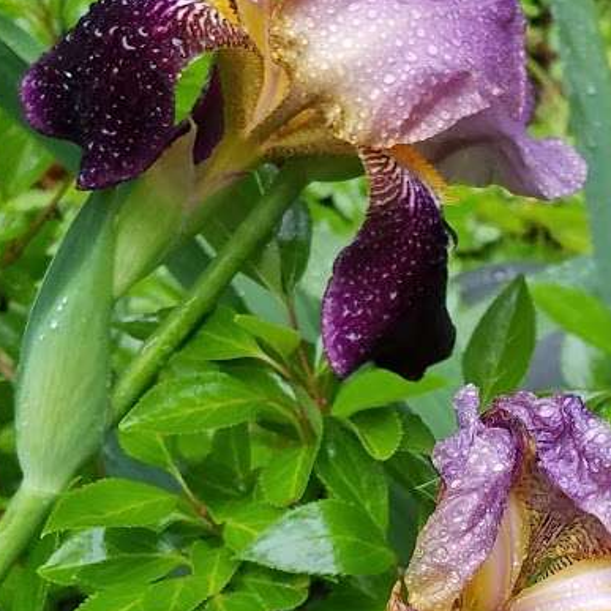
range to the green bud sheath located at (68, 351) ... 36.4 cm
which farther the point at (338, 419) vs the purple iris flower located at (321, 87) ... The point at (338, 419)
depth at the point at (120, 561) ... 39.0 cm
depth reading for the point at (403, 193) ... 36.8 cm
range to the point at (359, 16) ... 34.9 cm
